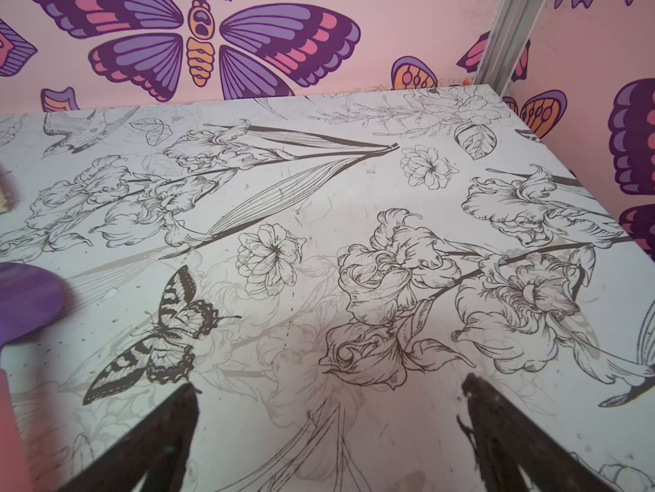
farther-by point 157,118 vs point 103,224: 102 millimetres
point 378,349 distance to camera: 181 millimetres
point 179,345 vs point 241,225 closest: point 179,345
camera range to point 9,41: 332 millimetres
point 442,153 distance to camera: 301 millimetres
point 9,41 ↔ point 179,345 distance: 430 millimetres
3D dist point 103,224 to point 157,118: 167 millimetres
